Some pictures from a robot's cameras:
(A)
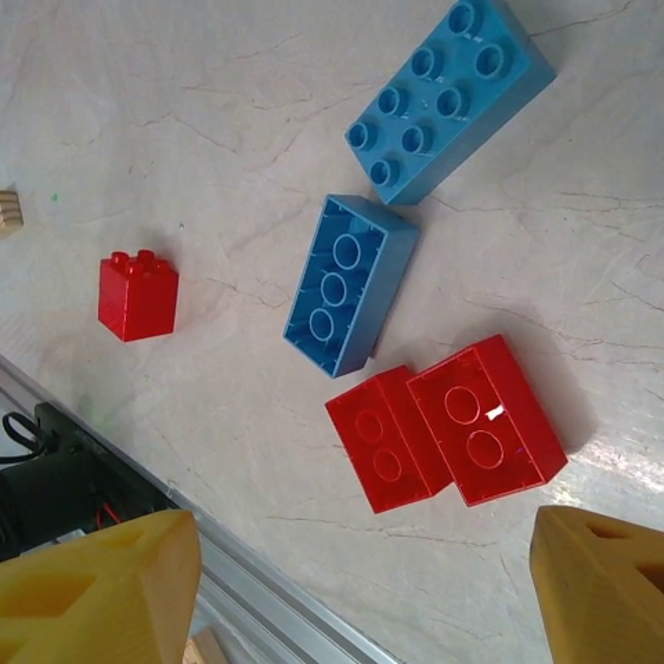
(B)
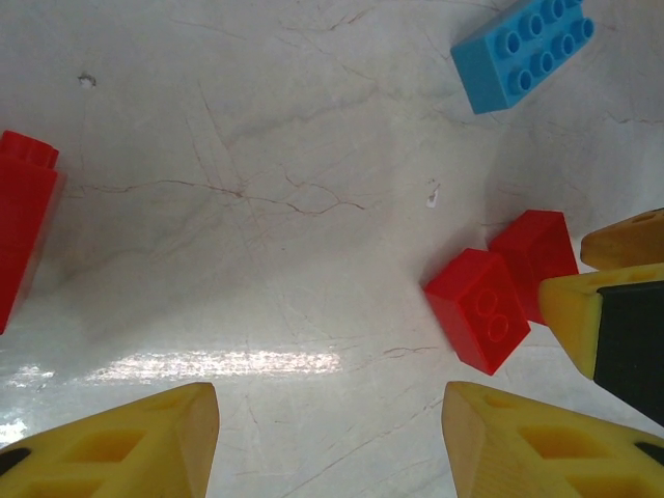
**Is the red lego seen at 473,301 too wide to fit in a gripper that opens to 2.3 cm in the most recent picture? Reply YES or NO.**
YES

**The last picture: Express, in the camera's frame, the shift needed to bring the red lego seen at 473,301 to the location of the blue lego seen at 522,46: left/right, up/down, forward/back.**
right 1.9 cm, then up 10.7 cm, then back 0.5 cm

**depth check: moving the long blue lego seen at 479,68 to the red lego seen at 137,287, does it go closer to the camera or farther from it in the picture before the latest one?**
farther

